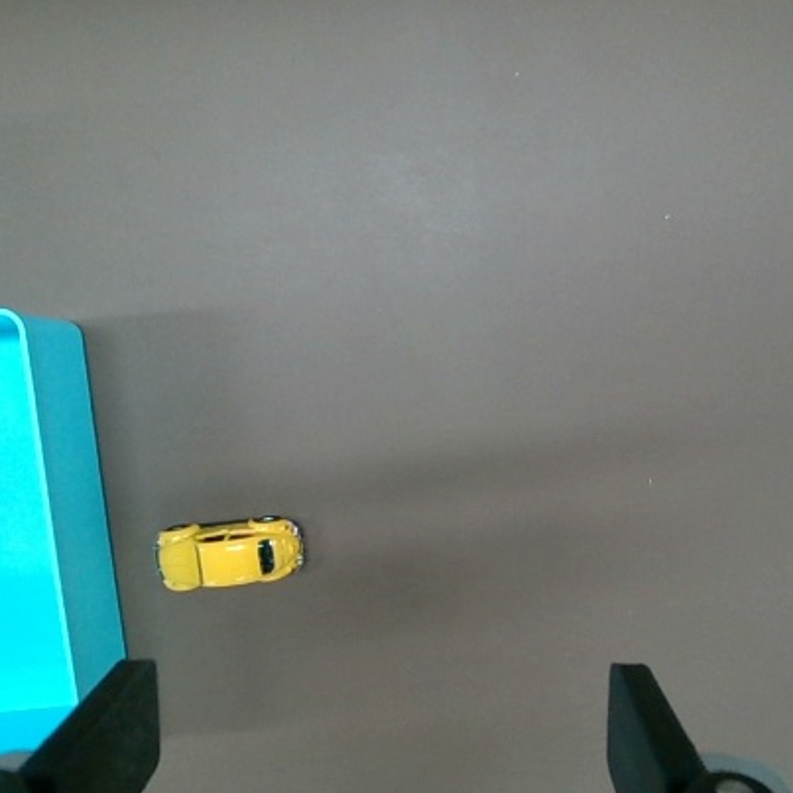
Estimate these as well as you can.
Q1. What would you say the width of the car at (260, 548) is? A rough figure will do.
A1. I'd estimate 5 cm.

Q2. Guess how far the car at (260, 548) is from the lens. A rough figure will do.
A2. Somewhere near 51 cm.

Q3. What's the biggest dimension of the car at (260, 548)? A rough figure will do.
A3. Estimated 9 cm.

